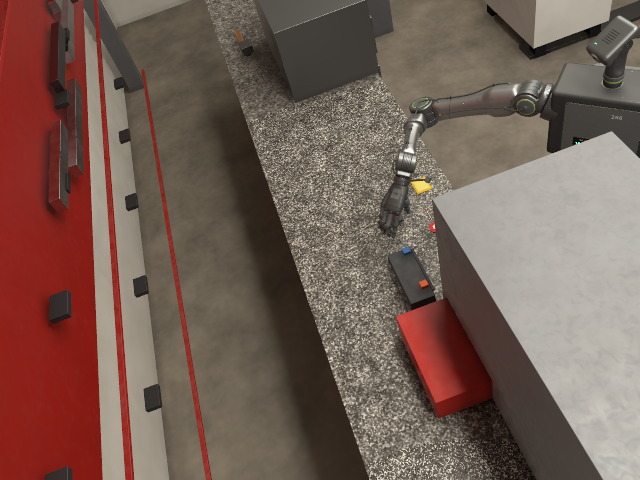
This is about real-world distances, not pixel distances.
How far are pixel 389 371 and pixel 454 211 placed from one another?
70.9 cm

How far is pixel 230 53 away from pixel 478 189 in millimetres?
2461

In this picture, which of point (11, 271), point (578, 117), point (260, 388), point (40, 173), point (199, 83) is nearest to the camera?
point (11, 271)

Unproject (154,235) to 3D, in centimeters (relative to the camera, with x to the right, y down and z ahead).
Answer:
(-116.8, -3.2, 424.3)

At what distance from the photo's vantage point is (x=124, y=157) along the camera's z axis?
15.198ft

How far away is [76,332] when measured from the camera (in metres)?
1.65

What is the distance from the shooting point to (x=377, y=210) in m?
2.71

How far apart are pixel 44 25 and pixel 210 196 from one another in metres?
2.07

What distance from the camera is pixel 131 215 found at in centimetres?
422.2

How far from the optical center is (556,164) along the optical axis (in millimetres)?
1829

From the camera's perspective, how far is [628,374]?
4.549 ft

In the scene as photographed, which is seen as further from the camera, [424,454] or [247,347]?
[247,347]

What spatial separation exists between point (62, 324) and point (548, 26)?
157.41 inches

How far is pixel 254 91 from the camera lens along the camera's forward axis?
3492mm

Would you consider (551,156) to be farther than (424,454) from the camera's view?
No

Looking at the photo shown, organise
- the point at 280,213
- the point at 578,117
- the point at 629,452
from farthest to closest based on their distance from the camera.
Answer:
1. the point at 280,213
2. the point at 578,117
3. the point at 629,452

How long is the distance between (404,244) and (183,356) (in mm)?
1670

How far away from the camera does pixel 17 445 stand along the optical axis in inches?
46.95

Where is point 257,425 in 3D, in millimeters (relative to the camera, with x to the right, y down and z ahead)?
(-329, 978, 3168)

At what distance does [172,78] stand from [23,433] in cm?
470.5

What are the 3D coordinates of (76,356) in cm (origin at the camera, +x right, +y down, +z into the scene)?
(-64.6, 30.9, 159.4)

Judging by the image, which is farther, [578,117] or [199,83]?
[199,83]

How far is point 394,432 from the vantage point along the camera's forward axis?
2.06 meters
